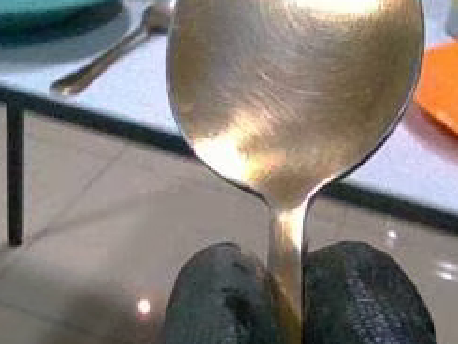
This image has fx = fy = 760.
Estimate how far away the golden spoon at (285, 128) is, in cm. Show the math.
Actual size: about 3.3 cm
Endpoints: (169, 87), (368, 157)
Size in the image = sqrt((368 - 169)^2 + (157 - 87)^2) = 211 px
Distance = focal length * actual size / size in the image = 760 * 3.3 / 211 = 11.9 cm
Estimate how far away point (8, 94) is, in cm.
45.0
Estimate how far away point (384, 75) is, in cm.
11.7
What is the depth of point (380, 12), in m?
0.12
